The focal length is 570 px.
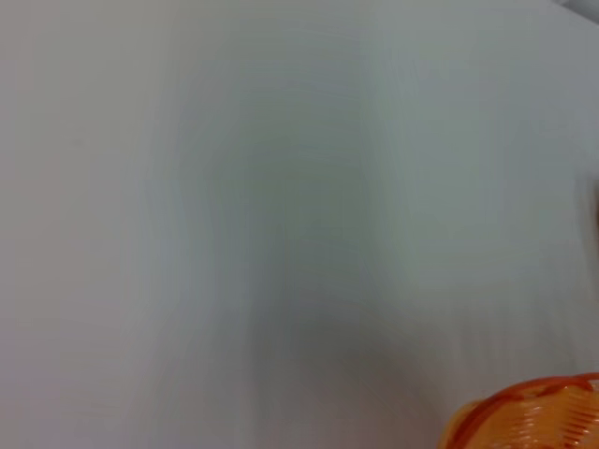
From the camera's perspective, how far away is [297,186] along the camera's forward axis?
255mm

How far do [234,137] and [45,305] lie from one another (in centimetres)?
10.2

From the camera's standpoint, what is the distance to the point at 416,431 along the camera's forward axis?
260 millimetres

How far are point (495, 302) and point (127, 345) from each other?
206 mm

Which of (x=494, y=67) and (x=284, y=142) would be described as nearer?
(x=284, y=142)

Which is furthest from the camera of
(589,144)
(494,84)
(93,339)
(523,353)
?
(589,144)

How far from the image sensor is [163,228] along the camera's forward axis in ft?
0.700

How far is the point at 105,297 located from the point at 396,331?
0.136 meters

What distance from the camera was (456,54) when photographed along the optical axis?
0.352 meters

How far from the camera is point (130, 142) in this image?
0.215 meters

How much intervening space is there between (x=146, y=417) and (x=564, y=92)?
374 mm

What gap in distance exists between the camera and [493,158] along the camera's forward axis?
349mm

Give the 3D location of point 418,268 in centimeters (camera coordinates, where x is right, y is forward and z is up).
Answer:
(6.3, 28.8, -2.1)

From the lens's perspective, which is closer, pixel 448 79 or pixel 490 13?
pixel 448 79

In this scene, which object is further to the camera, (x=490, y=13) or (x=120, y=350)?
(x=490, y=13)

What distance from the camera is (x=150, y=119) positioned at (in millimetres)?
222

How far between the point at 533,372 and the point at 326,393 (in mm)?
145

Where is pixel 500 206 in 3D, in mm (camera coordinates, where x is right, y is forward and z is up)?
(123, 341, 13)

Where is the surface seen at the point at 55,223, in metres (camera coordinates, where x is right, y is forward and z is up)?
(-0.079, 0.192, 0.001)

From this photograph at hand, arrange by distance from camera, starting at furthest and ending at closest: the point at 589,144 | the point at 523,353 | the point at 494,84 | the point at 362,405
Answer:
the point at 589,144
the point at 494,84
the point at 523,353
the point at 362,405

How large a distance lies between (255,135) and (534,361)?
0.205m

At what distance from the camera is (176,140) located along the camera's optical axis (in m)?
0.226

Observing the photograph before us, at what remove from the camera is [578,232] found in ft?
1.264
